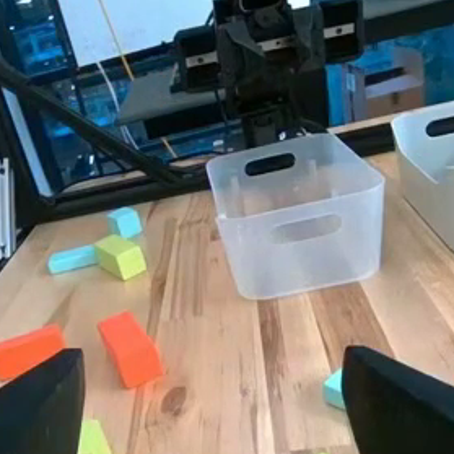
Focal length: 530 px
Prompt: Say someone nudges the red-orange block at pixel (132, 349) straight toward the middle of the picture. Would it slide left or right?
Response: right

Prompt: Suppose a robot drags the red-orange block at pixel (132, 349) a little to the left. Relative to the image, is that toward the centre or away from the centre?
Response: away from the centre

